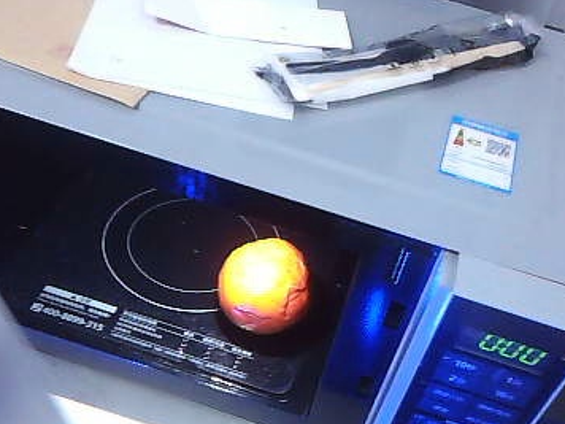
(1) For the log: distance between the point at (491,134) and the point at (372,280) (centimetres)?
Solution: 13.1 cm
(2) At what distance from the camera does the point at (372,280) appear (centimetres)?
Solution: 41.6 cm
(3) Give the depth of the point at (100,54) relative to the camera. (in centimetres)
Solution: 45.6 cm
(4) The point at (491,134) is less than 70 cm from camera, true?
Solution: Yes
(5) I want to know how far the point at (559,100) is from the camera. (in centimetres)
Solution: 50.8 cm
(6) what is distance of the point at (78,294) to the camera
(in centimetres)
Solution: 59.3 cm
